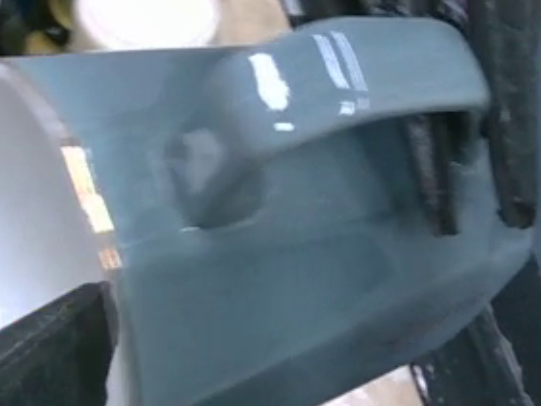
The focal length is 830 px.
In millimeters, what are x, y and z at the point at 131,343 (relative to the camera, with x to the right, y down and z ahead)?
(-20, 20, 124)

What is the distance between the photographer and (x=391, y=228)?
13.7 cm

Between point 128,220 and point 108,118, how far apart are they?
0.69 inches

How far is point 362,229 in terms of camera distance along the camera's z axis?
135 mm

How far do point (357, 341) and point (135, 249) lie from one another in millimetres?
41

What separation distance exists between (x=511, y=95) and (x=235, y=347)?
58 millimetres

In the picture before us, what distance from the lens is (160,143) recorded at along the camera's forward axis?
13.1cm

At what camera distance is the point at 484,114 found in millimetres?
128

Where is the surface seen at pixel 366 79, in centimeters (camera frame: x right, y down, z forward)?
(1.3, -1.7, 11.1)

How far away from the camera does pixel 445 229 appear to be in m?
0.136

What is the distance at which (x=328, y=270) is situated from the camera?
0.132 metres

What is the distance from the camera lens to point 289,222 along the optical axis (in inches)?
5.14

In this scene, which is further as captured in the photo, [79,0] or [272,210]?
[79,0]

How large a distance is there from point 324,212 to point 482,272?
34 mm

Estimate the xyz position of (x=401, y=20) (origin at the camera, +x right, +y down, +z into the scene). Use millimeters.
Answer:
(19, -27, 119)

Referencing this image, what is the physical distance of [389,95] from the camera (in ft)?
0.366

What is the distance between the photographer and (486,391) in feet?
1.624

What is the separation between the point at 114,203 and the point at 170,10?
0.381 metres

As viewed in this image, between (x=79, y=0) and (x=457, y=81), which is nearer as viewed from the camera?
(x=457, y=81)

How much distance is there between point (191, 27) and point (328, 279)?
37.2 cm
